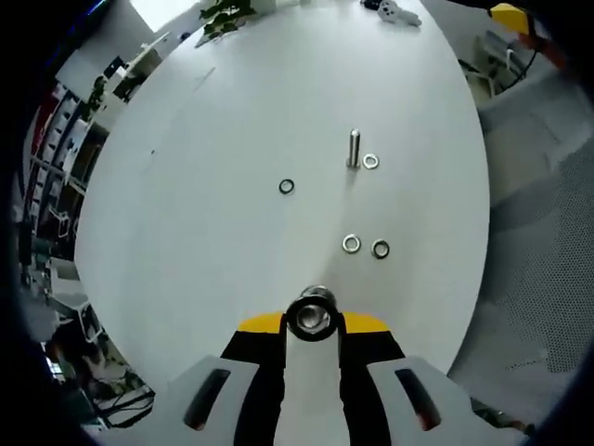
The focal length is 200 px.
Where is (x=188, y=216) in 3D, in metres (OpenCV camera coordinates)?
(-0.170, -0.014, 0.238)

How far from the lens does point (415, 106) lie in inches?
8.57

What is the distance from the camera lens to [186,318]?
0.211 meters

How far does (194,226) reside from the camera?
23.3 centimetres

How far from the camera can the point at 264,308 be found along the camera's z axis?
19.9cm

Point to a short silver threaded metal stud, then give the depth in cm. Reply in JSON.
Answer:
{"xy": [353, 148], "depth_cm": 17.4}

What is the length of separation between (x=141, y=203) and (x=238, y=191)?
23.2 cm

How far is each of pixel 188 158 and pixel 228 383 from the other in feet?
1.045

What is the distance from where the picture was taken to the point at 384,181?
20.5 cm

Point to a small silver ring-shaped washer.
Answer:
(371, 161)

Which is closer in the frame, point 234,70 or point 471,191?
point 471,191

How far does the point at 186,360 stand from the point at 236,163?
0.988ft

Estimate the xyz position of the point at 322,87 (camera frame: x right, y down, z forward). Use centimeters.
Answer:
(1.9, -21.2, 24.6)

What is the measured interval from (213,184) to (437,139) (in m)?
0.310

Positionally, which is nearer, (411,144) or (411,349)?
(411,349)

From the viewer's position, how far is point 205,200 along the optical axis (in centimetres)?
23.7

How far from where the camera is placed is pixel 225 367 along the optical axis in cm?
5.2

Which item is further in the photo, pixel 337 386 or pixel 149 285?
pixel 149 285

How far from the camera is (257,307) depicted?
0.200m
